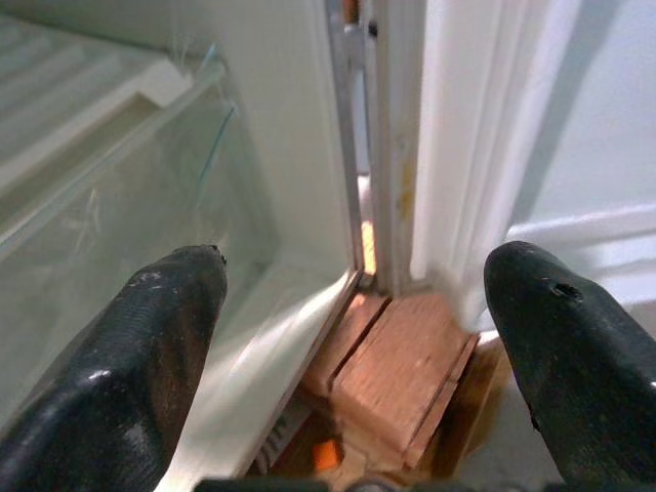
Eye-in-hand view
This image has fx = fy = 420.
distance camera pixel <420, 442>
(Unit: cm) Round it. Write numbers in words.
Answer:
Forty-three centimetres
Estimate depth: pixel <39, 205>. (Unit: cm) Round it. Write numbers in words.
Answer:
Twenty-one centimetres
What's the camera's distance to pixel <527, 41> (cm)? Round it. Write numbers in words.
Answer:
Sixteen centimetres
Quick one: pixel <381, 129> or pixel <170, 337>, which is farther out from the camera?
Answer:
Pixel <381, 129>
What's the 3D distance pixel <170, 337> to pixel <427, 223> (cm)? Round it. Write numbers in words.
Answer:
Twenty-eight centimetres
Estimate how far from the lens pixel <427, 223> is. (Unit: cm) Round it. Write numbers in words.
Answer:
Thirty-three centimetres
In this picture, how far from the camera is pixel <158, 446> (cm)? Round it. Write numbers in words.
Answer:
Seven centimetres
